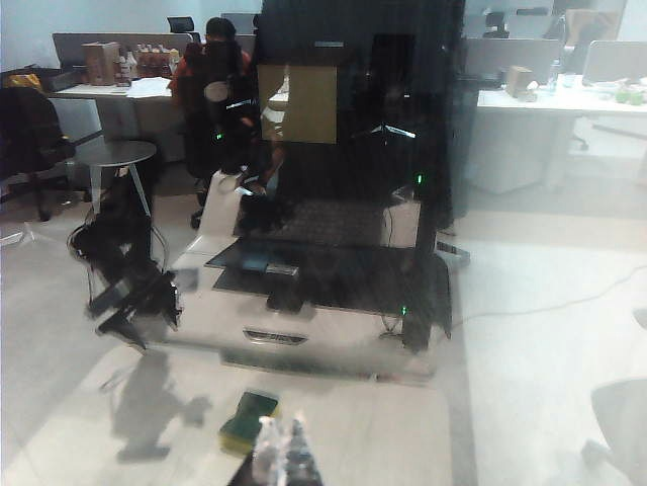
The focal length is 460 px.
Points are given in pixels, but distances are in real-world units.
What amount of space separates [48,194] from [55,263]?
112.7 centimetres

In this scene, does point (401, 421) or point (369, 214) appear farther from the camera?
point (369, 214)

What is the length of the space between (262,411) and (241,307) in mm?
302

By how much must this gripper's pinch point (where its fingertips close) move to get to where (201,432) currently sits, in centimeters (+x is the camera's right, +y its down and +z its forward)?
(-21.8, 30.2, 72.5)

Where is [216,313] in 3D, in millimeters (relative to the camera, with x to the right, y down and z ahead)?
(-263, 168, 1075)

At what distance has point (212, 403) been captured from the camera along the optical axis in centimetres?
87.9

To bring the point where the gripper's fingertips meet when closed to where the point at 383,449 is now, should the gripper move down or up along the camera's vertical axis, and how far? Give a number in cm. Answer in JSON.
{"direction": "down", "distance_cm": 31.9}

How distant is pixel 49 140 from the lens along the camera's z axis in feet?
10.232

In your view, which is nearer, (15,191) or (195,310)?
(195,310)

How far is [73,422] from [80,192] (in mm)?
3166

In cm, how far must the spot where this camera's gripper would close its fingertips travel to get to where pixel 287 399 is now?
83.9

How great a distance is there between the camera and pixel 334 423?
2.757 ft

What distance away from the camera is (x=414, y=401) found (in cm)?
88.6

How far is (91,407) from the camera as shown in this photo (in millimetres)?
872

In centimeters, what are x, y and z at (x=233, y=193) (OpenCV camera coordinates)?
(-29.9, -14.7, 142.5)

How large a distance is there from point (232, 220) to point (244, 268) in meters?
0.260

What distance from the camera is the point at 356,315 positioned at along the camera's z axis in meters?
1.063

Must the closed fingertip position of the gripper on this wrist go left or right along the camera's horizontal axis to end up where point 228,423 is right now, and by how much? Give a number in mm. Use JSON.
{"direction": "left", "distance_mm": 171}

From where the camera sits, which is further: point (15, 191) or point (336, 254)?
point (15, 191)

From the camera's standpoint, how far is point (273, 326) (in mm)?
1034

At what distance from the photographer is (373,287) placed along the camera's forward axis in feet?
3.625

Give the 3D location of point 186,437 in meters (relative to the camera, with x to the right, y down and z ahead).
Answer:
(-0.251, 0.345, 0.812)

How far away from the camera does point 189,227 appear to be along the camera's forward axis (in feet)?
10.747

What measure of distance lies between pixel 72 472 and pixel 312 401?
0.416m

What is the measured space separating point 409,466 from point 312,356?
29.0cm

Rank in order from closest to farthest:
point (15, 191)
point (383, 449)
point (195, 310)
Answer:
point (383, 449)
point (195, 310)
point (15, 191)

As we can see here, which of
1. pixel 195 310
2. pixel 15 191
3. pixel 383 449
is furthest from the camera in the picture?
pixel 15 191
